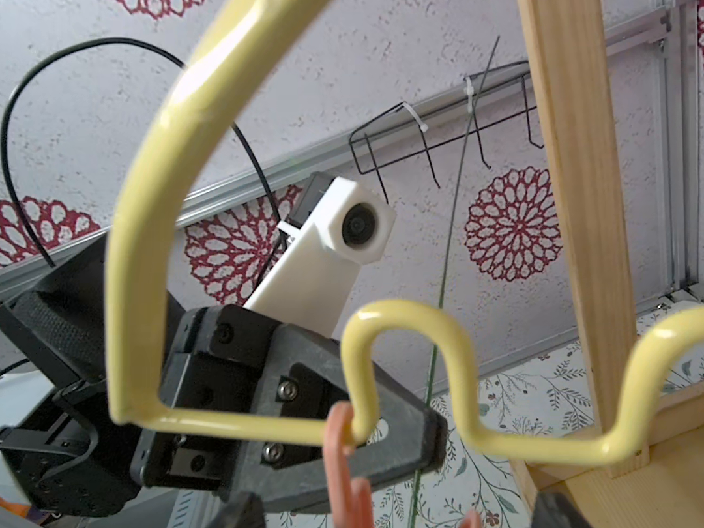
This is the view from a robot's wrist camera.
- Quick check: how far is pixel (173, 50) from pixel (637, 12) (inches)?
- around 22.1 inches
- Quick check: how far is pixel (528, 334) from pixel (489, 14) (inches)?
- around 18.1 inches
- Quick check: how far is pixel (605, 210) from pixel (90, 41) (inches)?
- around 21.5 inches
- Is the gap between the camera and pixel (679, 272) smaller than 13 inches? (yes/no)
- no
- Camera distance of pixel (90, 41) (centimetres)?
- around 51.1 centimetres
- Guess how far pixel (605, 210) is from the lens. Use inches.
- around 12.6 inches
